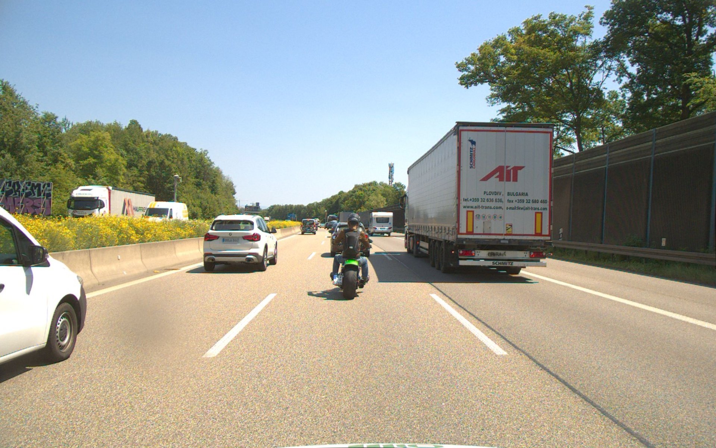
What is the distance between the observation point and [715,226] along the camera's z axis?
1912cm

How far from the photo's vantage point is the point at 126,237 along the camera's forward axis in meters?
17.5

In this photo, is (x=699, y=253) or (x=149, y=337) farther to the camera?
(x=699, y=253)

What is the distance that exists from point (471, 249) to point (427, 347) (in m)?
10.1

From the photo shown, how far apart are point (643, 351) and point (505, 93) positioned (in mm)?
48185

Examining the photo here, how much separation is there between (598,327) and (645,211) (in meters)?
16.7

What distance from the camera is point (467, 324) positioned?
9068 millimetres

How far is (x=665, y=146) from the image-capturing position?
22464 mm

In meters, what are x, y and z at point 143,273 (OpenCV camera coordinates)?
(-6.23, 1.43, 17.02)

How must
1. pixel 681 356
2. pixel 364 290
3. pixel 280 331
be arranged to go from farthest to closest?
pixel 364 290
pixel 280 331
pixel 681 356

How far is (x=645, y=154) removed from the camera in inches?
941

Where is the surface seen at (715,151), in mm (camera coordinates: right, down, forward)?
(11322, -2102, 19415)

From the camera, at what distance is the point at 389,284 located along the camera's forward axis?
48.7 ft

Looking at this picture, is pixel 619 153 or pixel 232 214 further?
pixel 619 153

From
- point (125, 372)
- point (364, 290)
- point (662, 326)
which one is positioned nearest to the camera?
point (125, 372)

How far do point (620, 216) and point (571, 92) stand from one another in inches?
1186

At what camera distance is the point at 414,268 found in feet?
65.7

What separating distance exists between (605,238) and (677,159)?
6332 mm

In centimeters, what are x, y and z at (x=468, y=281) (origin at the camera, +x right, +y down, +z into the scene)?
(274, 152, 1581)

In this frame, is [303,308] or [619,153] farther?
[619,153]

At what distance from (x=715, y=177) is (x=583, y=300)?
406 inches

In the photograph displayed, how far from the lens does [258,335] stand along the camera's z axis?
7977 millimetres

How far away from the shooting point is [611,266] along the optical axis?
21.9 m
